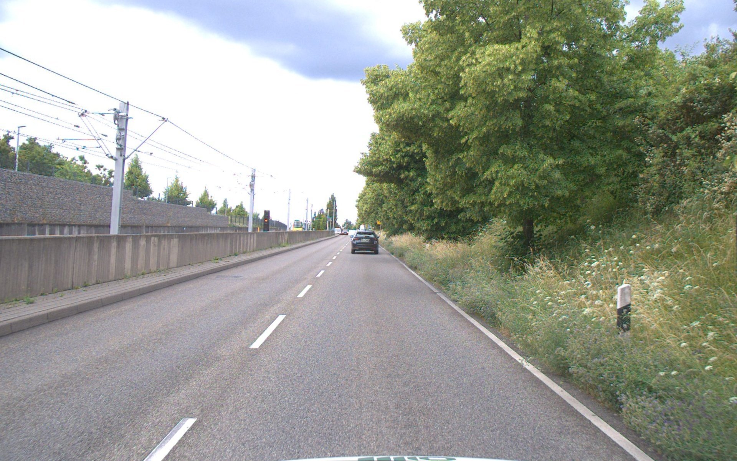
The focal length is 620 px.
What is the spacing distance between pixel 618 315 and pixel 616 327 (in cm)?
21

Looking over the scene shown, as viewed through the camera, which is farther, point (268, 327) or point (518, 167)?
point (518, 167)

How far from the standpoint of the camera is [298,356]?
7.50m

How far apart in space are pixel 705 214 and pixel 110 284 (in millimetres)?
12287

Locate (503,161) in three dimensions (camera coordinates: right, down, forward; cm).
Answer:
(301, -144, 1447)

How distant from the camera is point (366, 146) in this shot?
30.5 m

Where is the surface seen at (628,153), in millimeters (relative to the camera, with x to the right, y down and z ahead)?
(5987, -1646, 14623)

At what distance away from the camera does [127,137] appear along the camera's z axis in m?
26.8

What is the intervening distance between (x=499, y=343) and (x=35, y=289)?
26.5 ft

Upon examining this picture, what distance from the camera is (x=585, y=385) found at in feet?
20.4

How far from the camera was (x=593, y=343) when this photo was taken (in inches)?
230

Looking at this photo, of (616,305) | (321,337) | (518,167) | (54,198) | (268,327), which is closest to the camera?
(616,305)

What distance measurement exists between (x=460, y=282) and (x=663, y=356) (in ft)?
28.3

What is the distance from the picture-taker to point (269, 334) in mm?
8951

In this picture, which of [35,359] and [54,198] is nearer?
[35,359]

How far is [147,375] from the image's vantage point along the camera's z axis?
21.0ft

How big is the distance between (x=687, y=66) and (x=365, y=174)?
19.1 m

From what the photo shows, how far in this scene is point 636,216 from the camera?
47.5 ft

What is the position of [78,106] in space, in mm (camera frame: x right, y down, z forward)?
(-10514, -4059, 22028)

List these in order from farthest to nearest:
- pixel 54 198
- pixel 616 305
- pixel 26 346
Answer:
pixel 54 198 > pixel 26 346 > pixel 616 305

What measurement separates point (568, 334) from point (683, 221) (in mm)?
6340

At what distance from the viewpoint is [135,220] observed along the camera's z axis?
137ft

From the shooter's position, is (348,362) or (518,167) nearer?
(348,362)
